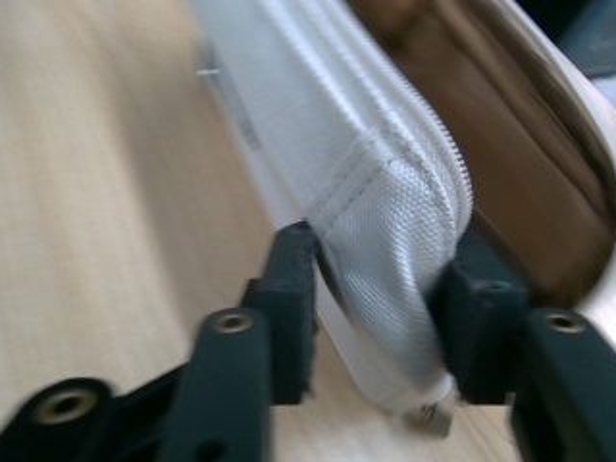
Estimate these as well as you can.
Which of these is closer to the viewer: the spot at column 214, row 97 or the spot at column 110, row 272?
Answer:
the spot at column 110, row 272
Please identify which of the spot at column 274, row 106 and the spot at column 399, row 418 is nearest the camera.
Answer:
the spot at column 274, row 106
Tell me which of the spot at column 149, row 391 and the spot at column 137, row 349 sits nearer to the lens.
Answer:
the spot at column 149, row 391
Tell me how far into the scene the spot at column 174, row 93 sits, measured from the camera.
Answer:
approximately 228 mm
